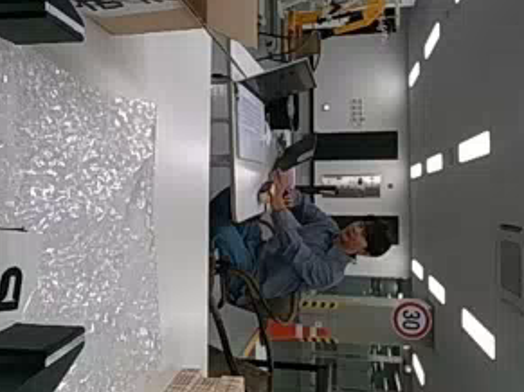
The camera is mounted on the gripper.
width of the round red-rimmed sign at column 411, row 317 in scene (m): 0.46
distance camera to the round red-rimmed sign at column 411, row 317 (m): 4.59
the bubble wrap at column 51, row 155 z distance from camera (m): 0.25
